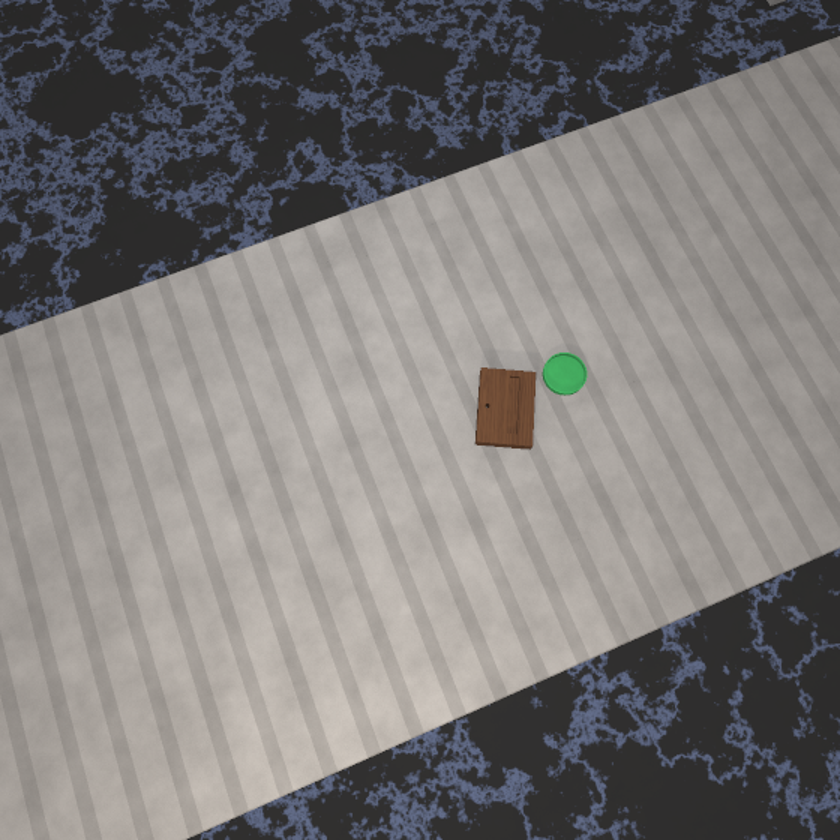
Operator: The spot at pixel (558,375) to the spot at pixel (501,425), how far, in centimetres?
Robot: 10.8 centimetres
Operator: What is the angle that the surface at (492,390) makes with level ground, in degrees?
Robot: 0°
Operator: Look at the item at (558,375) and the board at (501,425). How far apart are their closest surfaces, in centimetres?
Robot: 1.2 centimetres
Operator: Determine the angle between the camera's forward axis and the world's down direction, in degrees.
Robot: 15°
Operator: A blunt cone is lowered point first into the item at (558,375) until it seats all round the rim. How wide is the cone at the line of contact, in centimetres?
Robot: 5.3 centimetres
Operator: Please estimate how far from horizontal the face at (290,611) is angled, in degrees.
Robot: 0°
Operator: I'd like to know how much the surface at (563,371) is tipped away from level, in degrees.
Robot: 0°
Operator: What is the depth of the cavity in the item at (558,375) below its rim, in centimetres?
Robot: 0.7 centimetres
